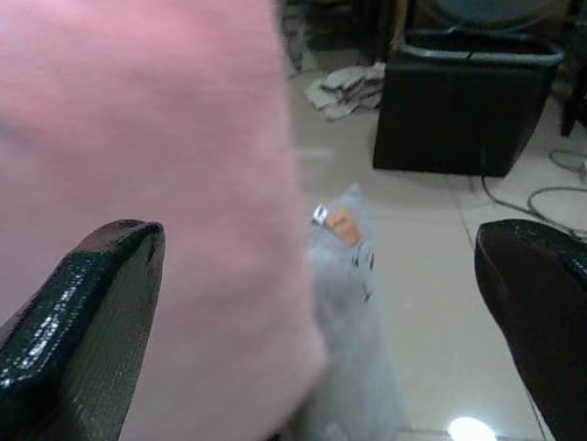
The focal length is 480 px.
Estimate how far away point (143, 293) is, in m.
0.090
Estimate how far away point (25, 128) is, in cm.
18.9
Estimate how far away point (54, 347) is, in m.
0.061
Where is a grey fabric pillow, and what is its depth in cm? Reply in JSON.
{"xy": [339, 436], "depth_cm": 59.0}
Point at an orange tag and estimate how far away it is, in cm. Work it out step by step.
Location: (339, 221)
Endpoints: (330, 212), (359, 238)
Size in pixels = √((359 - 330)² + (238 - 212)²) = 39 px
Real size ≈ 5.1 cm
Depth = focal length × real size / size in pixels = 480 × 5.1 / 39 = 62.8 cm
